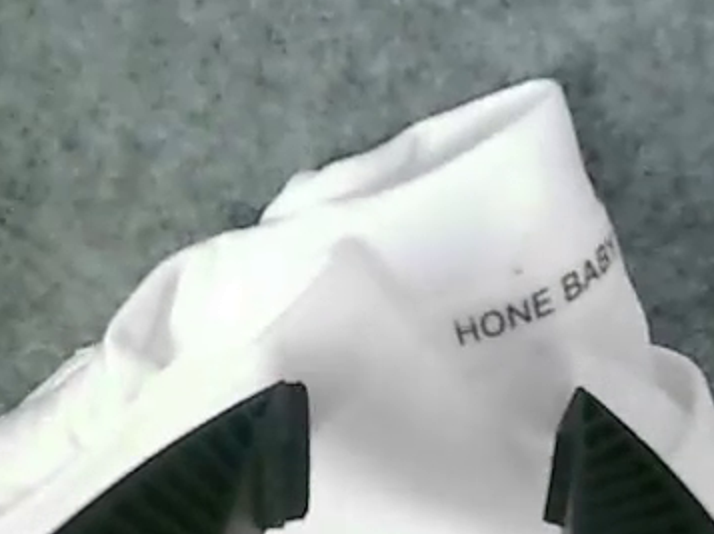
<question>Tell me how far into the scene pixel column 5, row 159 sits, measured from the camera. Answer in meters. Just the number.</question>
<answer>0.136</answer>
<question>Tell me how far into the scene pixel column 159, row 135 sits, measured from the camera. Answer in meters. Just the number.</question>
<answer>0.135</answer>
<question>Tell me how far into the scene pixel column 591, row 119 sits, measured from the camera. Answer in meters. Just the number.</question>
<answer>0.135</answer>
<question>Tell me how far into the scene pixel column 169, row 69 sits, measured from the camera. Answer in meters. Just the number.</question>
<answer>0.132</answer>
<question>Tell me how far into the scene pixel column 603, row 83 sits, measured from the camera. Answer in meters. Just the number.</question>
<answer>0.133</answer>
<question>Tell me how far into the scene pixel column 575, row 55 sits, measured from the camera. Answer in meters. Just the number.</question>
<answer>0.131</answer>
